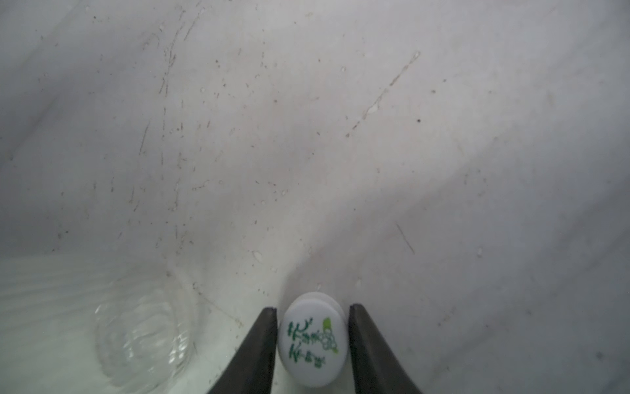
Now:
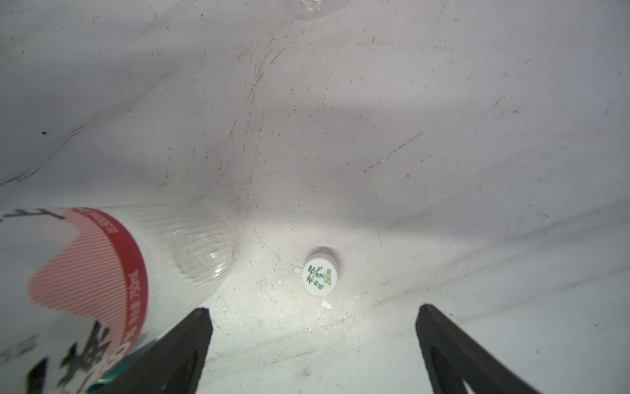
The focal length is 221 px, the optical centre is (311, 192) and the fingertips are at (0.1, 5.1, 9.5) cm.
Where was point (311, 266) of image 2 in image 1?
[291, 324]
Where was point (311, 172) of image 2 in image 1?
[265, 163]
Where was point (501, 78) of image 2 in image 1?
out of view
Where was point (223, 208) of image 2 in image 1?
[144, 262]
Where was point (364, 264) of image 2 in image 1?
[391, 293]
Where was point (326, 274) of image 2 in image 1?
[324, 330]
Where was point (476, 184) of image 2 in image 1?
[539, 96]
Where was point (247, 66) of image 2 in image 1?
[154, 54]
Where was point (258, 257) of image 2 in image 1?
[205, 332]
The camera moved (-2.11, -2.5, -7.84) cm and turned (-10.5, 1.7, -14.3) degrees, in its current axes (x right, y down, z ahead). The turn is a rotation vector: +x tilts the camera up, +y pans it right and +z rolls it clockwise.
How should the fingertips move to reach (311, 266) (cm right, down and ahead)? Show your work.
Match in image 1: (291, 324)
Lens distortion: small
Without the rotation = (291, 324) rotated by (10.5, -1.7, 14.3) degrees = (262, 266)
Shift in x = 262 - 311 = -49 px
Pixels from centre = 262 - 311 = -49 px
Depth = (focal length * move right - pixels from centre * move ahead) / shift = (221 * (-2.11) - (-49) * (-7.84)) / (-49) = (-466.31 - 384.16) / (-49) = -850.47 / (-49) = 17.4 cm
Right of the camera ~ 0.0 cm
Down from the camera ~ 5.4 cm
From the fingertips = (right, down, depth) - fingertips = (0.0, 5.4, 17.4) - (0.1, 5.1, 9.5) = (-0.1, 0.3, 7.9) cm
Between the fingers? no
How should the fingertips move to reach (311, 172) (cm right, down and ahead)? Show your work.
Match in image 1: (265, 163)
Lens distortion: small
Without the rotation = (265, 163) rotated by (10.5, -1.7, 14.3) degrees = (270, 108)
Shift in y = 108 - 172 = -64 px
Pixels from centre = 108 - 192 = -84 px
Depth = (focal length * move down - pixels from centre * move ahead) / shift = (221 * (-2.5) - (-84) * (-7.84)) / (-64) = (-552.5 - 658.56) / (-64) = -1211.06 / (-64) = 18.9 cm
Right of the camera = (x - centre x) * depth / focal length = (311 - 311) * 18.9 / 221 = 0.0 cm
Down from the camera = (y - centre y) * depth / focal length = (172 - 192) * 18.9 / 221 = -1.7 cm
From the fingertips = (right, down, depth) - fingertips = (0.0, -1.7, 18.9) - (0.1, 5.1, 9.5) = (-0.1, -6.8, 9.4) cm
Between the fingers? no
